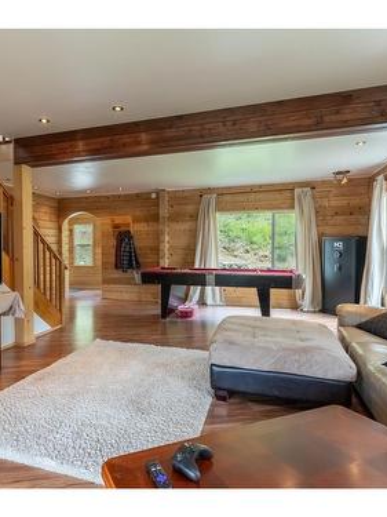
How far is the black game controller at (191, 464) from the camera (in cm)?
122.8
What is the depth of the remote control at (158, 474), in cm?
115.2
